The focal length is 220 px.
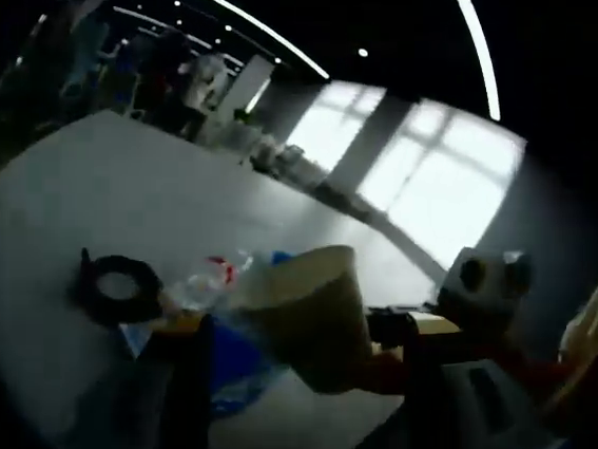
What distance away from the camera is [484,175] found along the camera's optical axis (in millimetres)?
1757

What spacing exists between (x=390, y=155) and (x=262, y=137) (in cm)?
167.6

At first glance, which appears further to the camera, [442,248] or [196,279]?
[442,248]

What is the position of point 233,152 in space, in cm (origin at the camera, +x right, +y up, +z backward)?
(-69.4, 75.4, -221.6)

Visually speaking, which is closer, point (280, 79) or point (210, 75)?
point (210, 75)

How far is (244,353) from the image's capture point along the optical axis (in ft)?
0.780

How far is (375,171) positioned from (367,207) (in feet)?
1.676

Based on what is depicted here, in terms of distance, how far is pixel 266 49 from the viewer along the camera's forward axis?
12.849ft

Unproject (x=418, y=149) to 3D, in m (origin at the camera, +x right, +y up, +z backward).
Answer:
(1.497, 0.943, -2.427)

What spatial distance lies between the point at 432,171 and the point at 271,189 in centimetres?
210.7

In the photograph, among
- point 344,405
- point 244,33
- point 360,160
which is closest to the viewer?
point 344,405

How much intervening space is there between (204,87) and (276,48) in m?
3.103

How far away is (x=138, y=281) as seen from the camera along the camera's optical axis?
229mm

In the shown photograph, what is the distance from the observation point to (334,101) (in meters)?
3.767

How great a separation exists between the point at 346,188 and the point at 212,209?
2777 millimetres

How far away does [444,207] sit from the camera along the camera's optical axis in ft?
6.759

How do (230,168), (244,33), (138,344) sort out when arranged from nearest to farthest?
(138,344) → (230,168) → (244,33)

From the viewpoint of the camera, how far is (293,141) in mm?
4296

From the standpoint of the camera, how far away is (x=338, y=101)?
370.1 cm

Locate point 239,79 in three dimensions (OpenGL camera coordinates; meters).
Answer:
(-1.452, 3.476, -4.470)

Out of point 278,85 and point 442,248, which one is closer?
point 442,248

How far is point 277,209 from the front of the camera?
84.7 centimetres

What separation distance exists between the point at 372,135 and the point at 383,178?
746 mm
